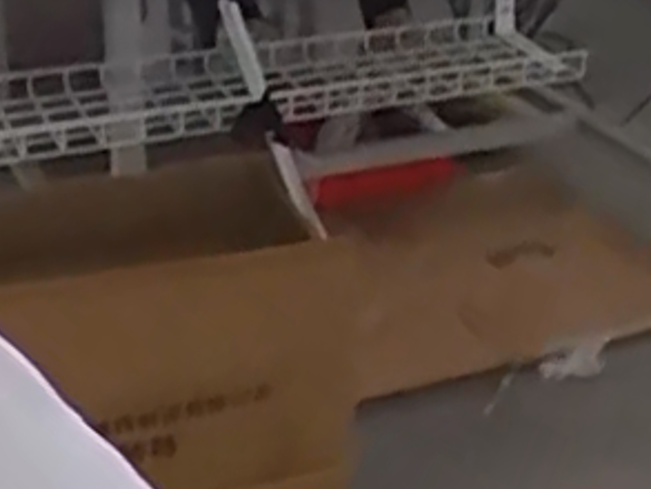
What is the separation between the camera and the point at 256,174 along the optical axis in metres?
1.503

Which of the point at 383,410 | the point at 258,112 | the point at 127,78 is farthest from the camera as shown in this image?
the point at 383,410

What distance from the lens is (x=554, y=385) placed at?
6.790ft

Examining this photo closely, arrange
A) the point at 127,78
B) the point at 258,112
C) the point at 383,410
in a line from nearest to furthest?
the point at 258,112
the point at 127,78
the point at 383,410

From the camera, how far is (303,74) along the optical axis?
162.4cm

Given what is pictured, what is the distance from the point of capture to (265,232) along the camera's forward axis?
150.1 centimetres

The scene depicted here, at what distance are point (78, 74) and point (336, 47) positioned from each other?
36.9 centimetres

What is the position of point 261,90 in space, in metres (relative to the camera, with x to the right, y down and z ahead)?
(-0.072, -0.172, 1.488)

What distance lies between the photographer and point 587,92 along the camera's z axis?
276.4cm

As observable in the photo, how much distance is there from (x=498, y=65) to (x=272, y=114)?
348 millimetres

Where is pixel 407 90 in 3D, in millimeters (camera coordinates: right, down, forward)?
(100, -186, 1603)

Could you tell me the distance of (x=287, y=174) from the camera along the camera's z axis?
59.40 inches

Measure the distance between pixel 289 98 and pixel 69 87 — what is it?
0.255m

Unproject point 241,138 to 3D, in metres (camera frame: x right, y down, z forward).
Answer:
(-0.095, -0.119, 1.504)

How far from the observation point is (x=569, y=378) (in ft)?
6.678

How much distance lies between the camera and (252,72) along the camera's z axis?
1.479 meters

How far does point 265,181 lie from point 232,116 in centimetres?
8.3

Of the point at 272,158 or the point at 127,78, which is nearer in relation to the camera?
the point at 272,158

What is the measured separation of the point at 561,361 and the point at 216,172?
29.97 inches

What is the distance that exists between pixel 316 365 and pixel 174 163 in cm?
34.1

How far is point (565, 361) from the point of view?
2.045m

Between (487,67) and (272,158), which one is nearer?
(272,158)

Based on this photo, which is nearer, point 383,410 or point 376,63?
point 376,63
